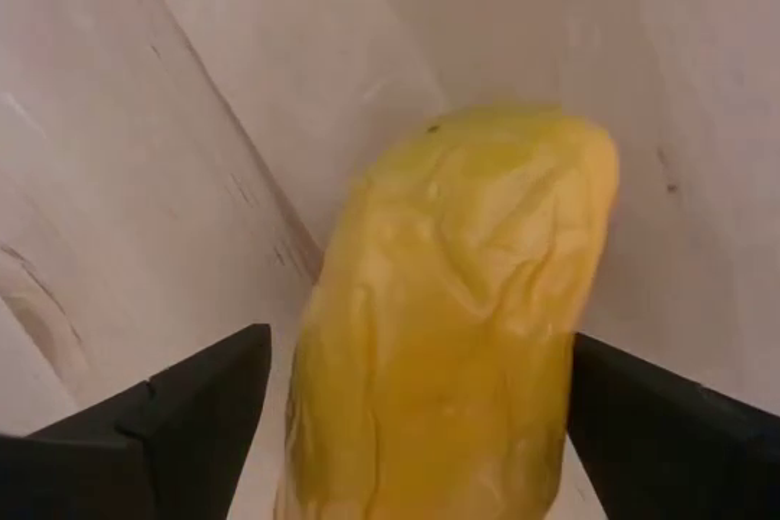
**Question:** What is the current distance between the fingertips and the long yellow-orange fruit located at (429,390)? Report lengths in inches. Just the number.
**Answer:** 1.1

